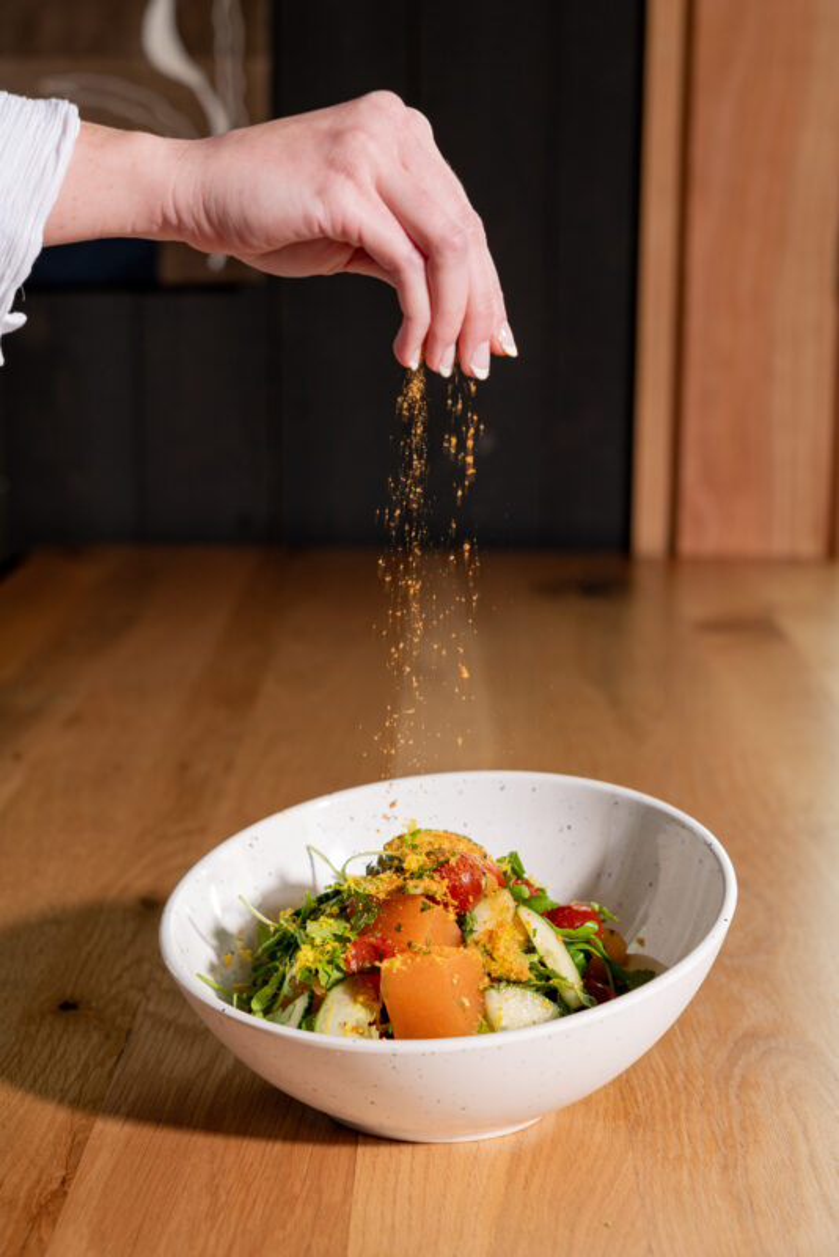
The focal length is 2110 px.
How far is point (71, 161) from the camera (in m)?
0.876
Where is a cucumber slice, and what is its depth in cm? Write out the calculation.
Location: (553, 954)
Edge pixels: (522, 904), (582, 1006)
Size in the image = √((582 - 522)² + (1006 - 904)²) = 118 px
Physical size ≈ 4.6 cm
Distance = focal length × physical size / size in the image = 2110 × 4.6 / 118 = 82.3 cm
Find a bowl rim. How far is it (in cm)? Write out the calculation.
Location: (461, 1042)
Edge pixels: (164, 962), (734, 896)
Size in the image = √((734 - 164)² + (962 - 896)²) = 574 px
Physical size ≈ 21.1 cm
Distance = focal length × physical size / size in the image = 2110 × 21.1 / 574 = 77.6 cm
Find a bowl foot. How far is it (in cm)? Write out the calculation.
Location: (439, 1136)
Edge pixels: (333, 1119), (541, 1119)
Size in the image = 541 - 333 = 208 px
Physical size ≈ 8.1 cm
Distance = focal length × physical size / size in the image = 2110 × 8.1 / 208 = 82.2 cm
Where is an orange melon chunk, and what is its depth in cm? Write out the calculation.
Location: (434, 992)
Edge pixels: (384, 1000), (483, 985)
Size in the image = √((483 - 384)² + (1000 - 985)²) = 100 px
Physical size ≈ 3.7 cm
Distance = focal length × physical size / size in the image = 2110 × 3.7 / 100 = 78.1 cm
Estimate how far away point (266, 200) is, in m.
0.862
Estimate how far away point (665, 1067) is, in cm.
88.7
